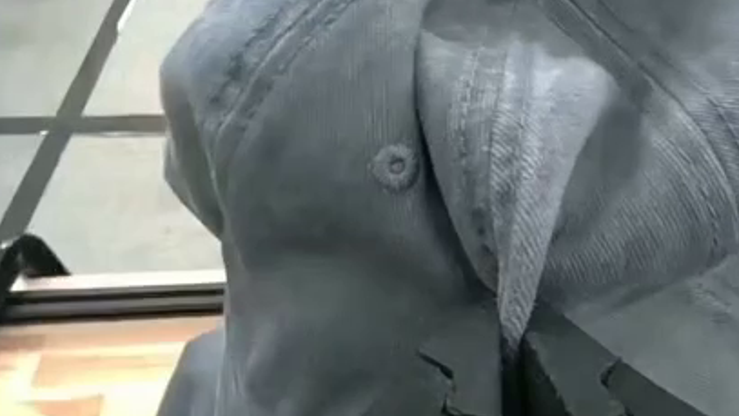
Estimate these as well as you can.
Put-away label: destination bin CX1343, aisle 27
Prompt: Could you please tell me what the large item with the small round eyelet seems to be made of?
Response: It seems to be made of a woven fabric, similar to denim or twill.

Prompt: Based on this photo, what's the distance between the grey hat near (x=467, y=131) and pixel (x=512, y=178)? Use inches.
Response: 0.5 inches

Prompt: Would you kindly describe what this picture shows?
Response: It shows a close-up of a grey fabric cap with stitched seams and an eyelet, with dark gripper jaws at the bottom edge and a tiled area and a wood-like surface on the left.

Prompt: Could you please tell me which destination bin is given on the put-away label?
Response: Bin CX1343.

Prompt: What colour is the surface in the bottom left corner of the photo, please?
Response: Light orange-brown.

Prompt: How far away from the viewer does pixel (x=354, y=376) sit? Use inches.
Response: 4.4 inches

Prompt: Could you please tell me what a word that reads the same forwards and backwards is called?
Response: A word that reads the same in both directions is called a palindrome.

